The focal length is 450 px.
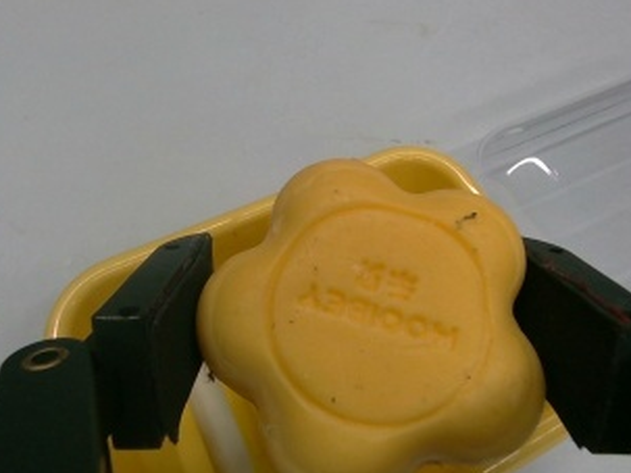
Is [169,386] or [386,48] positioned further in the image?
[386,48]

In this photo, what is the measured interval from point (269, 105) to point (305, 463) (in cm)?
16.2

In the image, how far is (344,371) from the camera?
0.068 m

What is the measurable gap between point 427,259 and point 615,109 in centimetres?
18.8

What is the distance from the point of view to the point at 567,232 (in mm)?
174

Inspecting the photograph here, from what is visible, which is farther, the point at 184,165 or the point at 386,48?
the point at 386,48

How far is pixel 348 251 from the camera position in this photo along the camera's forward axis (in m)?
0.072

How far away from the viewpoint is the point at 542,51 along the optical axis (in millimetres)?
221

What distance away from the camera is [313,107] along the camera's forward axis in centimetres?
19.8

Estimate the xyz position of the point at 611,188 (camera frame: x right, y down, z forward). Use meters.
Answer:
(0.121, -0.020, 0.184)

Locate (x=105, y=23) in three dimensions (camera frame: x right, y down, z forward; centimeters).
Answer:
(-10.2, -10.3, 21.7)

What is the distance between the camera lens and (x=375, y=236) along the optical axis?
7.3cm

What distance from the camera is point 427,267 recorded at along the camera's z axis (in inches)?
2.84

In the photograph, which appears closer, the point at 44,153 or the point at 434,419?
the point at 434,419

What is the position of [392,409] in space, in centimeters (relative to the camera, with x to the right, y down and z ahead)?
(1.1, 2.5, 6.6)

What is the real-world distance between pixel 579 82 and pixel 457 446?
0.206 meters

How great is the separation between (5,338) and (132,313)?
11.2cm

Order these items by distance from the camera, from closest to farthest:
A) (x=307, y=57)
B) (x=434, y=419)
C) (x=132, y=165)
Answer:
1. (x=434, y=419)
2. (x=132, y=165)
3. (x=307, y=57)

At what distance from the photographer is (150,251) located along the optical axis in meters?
0.122

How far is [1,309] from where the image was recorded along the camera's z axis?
0.151m

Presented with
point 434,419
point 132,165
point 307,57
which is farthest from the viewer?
point 307,57

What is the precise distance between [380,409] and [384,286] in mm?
18

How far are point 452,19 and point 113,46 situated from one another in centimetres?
16.6
